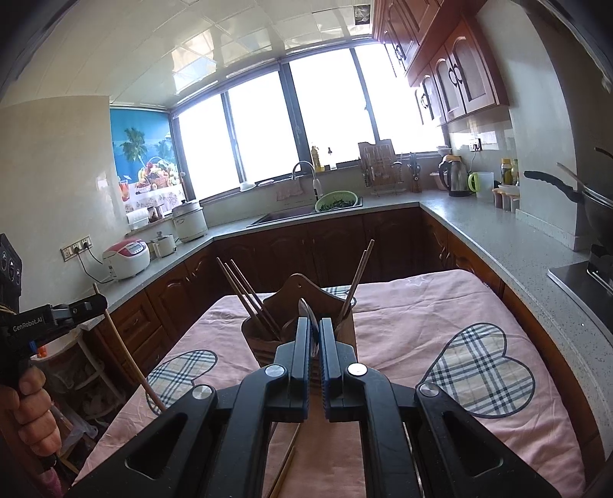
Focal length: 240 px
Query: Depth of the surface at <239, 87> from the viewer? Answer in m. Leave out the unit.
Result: 1.67
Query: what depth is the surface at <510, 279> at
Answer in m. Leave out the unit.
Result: 0.36
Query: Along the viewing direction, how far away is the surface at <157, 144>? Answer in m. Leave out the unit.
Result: 1.68
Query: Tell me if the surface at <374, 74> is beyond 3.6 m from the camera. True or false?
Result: false
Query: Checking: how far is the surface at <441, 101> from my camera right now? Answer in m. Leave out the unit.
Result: 0.94
